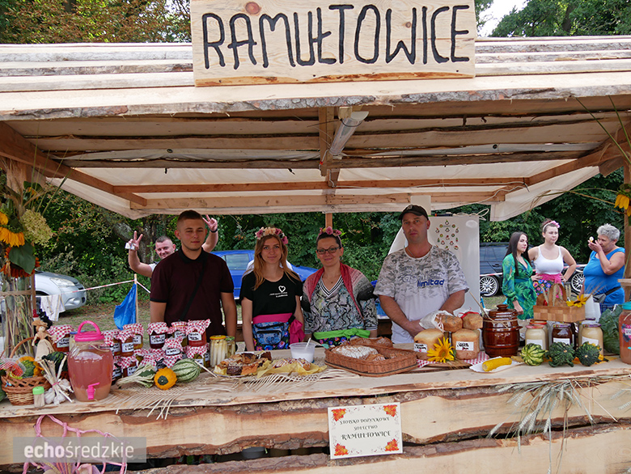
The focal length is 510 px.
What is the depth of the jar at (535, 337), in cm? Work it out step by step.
Edges: (541, 323), (541, 349)
Actual size ≈ 12.4 cm
Size in pixels = 349 - 323 = 26 px
Depth = focal length * actual size / size in pixels = 510 * 12.4 / 26 = 243.2 cm
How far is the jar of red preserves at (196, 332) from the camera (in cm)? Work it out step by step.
Edges: (198, 320), (198, 346)
Actual size ≈ 13.2 cm
Size in pixels = 346 - 320 = 26 px
Depth = focal length * actual size / size in pixels = 510 * 13.2 / 26 = 258.9 cm
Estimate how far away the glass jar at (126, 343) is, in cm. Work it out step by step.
Edges: (124, 330), (126, 356)
Actual size ≈ 12.9 cm
Size in pixels = sqrt((126 - 124)^2 + (356 - 330)^2) = 26 px
Depth = focal length * actual size / size in pixels = 510 * 12.9 / 26 = 253.0 cm
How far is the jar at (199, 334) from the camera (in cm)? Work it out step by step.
Edges: (198, 319), (198, 346)
Actual size ≈ 13.2 cm
Size in pixels = 346 - 319 = 27 px
Depth = focal length * actual size / size in pixels = 510 * 13.2 / 27 = 249.3 cm
